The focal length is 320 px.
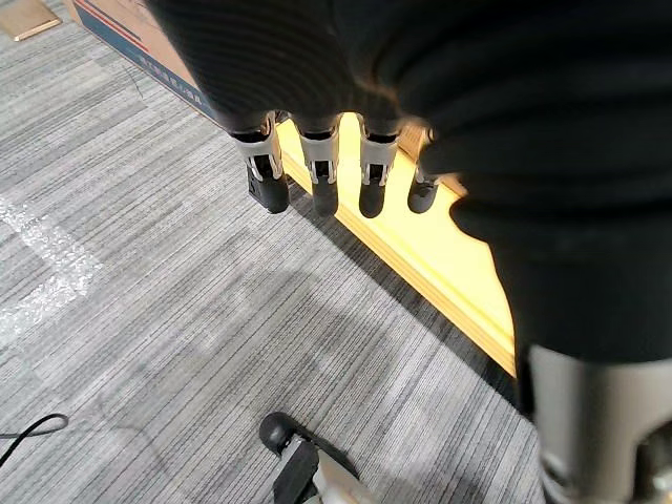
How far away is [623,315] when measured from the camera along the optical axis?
0.047m

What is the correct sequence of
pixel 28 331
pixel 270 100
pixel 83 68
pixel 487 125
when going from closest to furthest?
pixel 487 125, pixel 270 100, pixel 28 331, pixel 83 68

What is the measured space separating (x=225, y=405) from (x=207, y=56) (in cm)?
53.4

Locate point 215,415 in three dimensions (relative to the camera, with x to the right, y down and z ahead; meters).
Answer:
(-0.200, 0.237, 0.491)

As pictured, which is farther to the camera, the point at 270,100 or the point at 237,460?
the point at 237,460

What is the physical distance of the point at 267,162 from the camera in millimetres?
134

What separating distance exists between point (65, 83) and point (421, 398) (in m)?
0.919

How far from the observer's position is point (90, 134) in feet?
1.971

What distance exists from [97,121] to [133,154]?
10.5 centimetres

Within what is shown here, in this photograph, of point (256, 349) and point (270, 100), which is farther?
point (256, 349)

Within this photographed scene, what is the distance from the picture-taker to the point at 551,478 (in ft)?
0.220

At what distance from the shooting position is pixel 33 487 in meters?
0.416

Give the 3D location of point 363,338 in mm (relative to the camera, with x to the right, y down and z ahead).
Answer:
(34, 140, 577)

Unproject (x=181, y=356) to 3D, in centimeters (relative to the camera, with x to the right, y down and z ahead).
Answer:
(-26.2, 15.1, 50.6)

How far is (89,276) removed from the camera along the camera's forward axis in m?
0.518

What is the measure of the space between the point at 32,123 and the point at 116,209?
0.244 meters

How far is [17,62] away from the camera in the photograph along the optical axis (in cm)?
62.0

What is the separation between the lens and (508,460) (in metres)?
0.565

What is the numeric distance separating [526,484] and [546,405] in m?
0.680

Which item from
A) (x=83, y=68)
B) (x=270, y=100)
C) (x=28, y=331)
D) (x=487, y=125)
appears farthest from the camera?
(x=83, y=68)

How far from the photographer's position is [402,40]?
47 millimetres

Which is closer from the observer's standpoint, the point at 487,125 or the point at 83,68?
the point at 487,125

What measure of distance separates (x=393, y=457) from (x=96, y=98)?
2.862 feet
